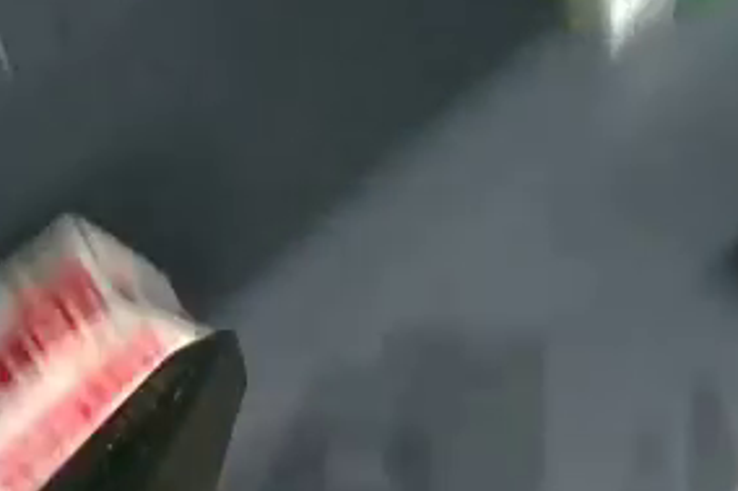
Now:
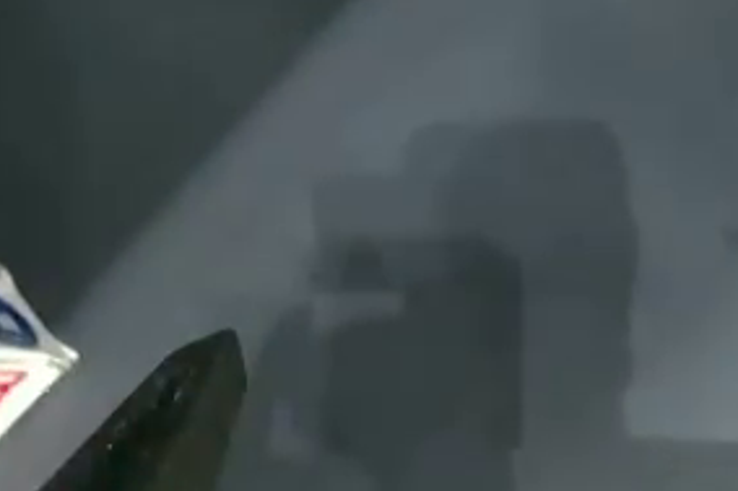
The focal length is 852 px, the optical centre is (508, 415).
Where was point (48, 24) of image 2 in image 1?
[224, 112]
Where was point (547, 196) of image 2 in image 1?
[566, 248]
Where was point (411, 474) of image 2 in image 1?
[461, 425]
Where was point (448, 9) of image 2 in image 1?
[507, 126]
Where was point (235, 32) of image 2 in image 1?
[358, 129]
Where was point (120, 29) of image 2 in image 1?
[276, 120]
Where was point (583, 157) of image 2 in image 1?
[592, 225]
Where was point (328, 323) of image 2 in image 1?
[409, 322]
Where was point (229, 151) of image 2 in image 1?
[347, 205]
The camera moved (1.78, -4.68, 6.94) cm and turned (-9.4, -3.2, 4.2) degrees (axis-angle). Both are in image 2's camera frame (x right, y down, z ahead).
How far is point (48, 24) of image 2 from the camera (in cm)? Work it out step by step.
Same point in image 1: (224, 112)
Lens distortion: small
Corrected for the turn = (224, 112) rotated by (9.4, 3.2, -4.2) degrees = (230, -27)
Parallax in x = 230 − 48 = 182 px
Pixels from centre = 230 − 508 = -278 px
Depth = (focal length × move right − pixels from centre × move ahead) / parallax = (852 × 1.78 − (-278) × 6.94) / 182 = (1516.56 − (-1929.32)) / 182 = 3445.88 / 182 = 18.9 cm
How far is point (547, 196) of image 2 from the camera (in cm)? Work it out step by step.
Same point in image 1: (566, 248)
Lens distortion: small
Corrected for the turn = (566, 248) rotated by (9.4, 3.2, -4.2) degrees = (600, 90)
Parallax in y = 90 − 196 = -106 px
Pixels from centre = 90 − 415 = -325 px
Depth = (focal length × move down − pixels from centre × move ahead) / parallax = (852 × (-4.68) − (-325) × 6.94) / (-106) = (-3987.36 − (-2255.5)) / (-106) = -1731.86 / (-106) = 16.3 cm
